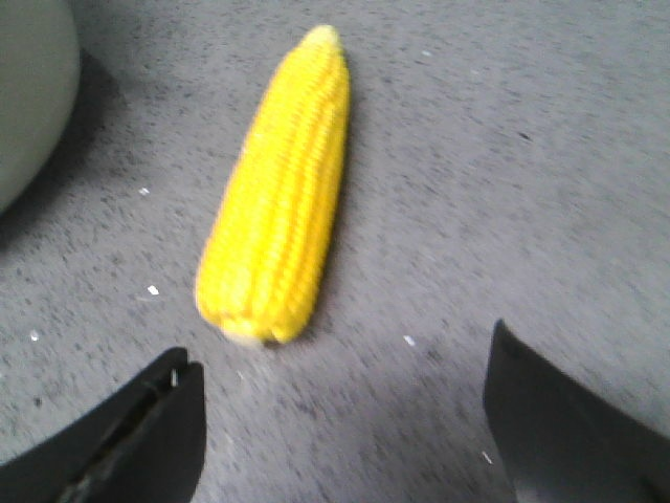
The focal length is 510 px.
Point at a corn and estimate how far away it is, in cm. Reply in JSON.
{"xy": [264, 256], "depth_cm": 21.3}
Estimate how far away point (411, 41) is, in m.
0.328
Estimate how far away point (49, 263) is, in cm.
26.7
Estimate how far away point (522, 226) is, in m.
0.263
